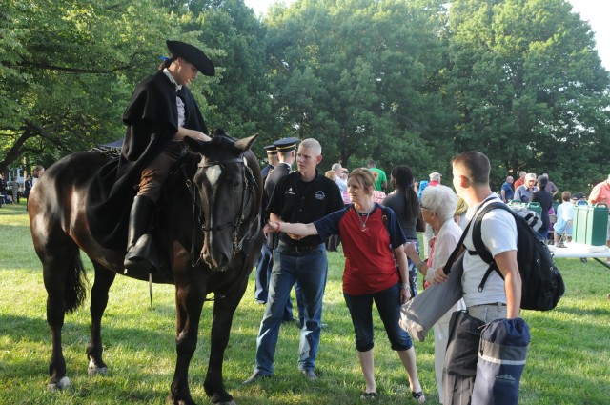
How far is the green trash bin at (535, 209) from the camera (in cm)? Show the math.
Endpoints: (525, 204), (541, 213)
Actual size ≈ 36.5 cm
Size in pixels = √((541 − 525)² + (213 − 204)²) = 18 px
Focal length ≈ 550 px
Distance = focal length × actual size / size in pixels = 550 × 36.5 / 18 = 1115.3 cm
